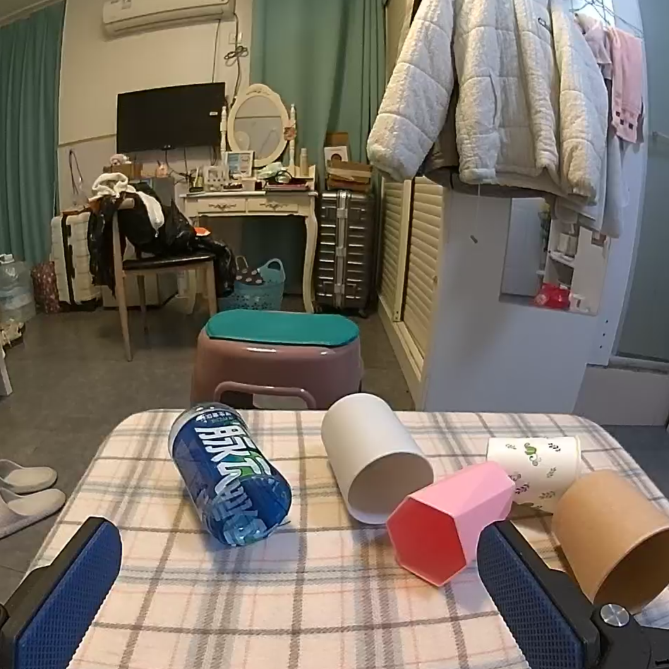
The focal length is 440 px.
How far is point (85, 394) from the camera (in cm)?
159.6
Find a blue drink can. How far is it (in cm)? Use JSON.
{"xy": [217, 481], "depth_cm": 28.2}
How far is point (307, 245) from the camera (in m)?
2.268
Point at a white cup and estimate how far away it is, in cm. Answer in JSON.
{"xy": [378, 465], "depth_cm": 30.5}
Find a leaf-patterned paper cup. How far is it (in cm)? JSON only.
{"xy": [543, 468], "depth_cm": 30.8}
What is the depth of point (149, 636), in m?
0.232
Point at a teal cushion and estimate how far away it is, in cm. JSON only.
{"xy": [284, 328], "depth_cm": 86.5}
